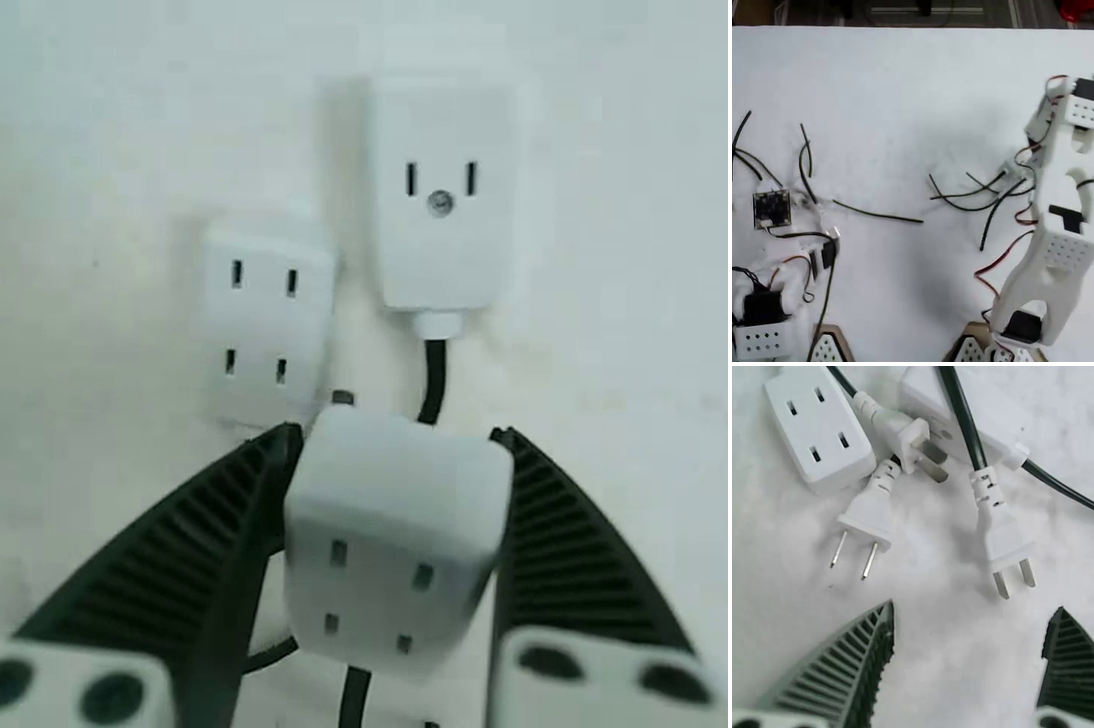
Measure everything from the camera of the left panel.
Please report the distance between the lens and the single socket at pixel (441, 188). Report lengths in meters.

0.142 m

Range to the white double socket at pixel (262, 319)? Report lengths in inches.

6.0 in

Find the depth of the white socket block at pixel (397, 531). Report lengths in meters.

0.108 m

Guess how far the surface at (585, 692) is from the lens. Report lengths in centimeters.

7.3 cm

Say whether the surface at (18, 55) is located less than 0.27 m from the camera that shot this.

yes

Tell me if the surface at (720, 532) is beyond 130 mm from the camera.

yes

